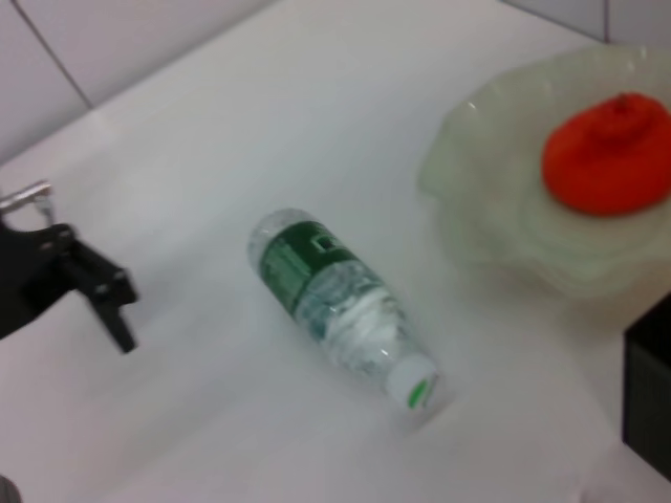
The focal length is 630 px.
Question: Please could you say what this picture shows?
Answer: It shows a clear bottle with a green label lying on a white surface near a pale, wavy-edged dish with a red object in it.

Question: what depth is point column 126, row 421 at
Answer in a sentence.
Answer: The camera is separated from point column 126, row 421 by 45.1 cm.

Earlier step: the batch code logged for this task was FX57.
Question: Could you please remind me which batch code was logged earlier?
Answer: FX57

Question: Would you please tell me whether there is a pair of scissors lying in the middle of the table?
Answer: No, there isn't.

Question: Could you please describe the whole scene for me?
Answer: A clear plastic bottle with a green label and a white cap lies on its side on a white surface. To the upper right is a pale green dish with a wavy edge, holding a rounded red object. Dark parts show at the left and right edges of the photo.

